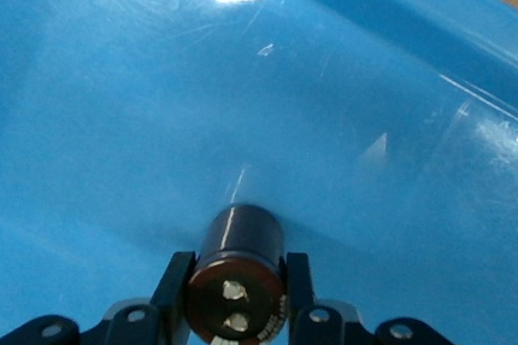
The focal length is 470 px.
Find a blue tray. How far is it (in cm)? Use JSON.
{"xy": [386, 128], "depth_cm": 16.6}
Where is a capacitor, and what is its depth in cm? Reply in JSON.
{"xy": [237, 262], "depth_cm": 13.6}
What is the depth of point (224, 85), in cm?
16.6
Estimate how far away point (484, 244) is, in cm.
17.4
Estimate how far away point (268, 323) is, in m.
0.137
